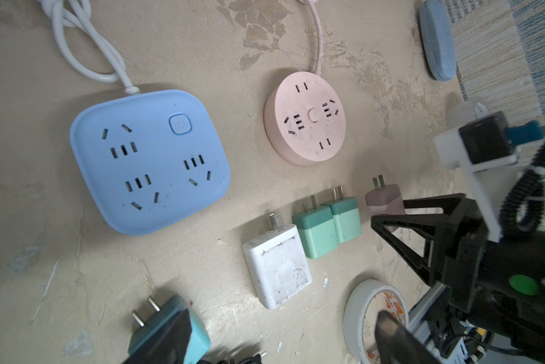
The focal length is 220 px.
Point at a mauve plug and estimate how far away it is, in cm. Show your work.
Position in the image: (383, 197)
Opposite edges: (365, 196), (400, 193)
Apparent span = √((400 - 365)² + (196 - 193)²) = 35 px
Physical span ≈ 4.2 cm
Depth = focal length · physical span / apparent span = 220 · 4.2 / 35 = 26.4 cm
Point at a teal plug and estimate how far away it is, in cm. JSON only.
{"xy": [200, 335], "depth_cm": 17.2}
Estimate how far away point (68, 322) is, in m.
0.156
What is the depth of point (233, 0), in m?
0.255
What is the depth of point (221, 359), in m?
0.198
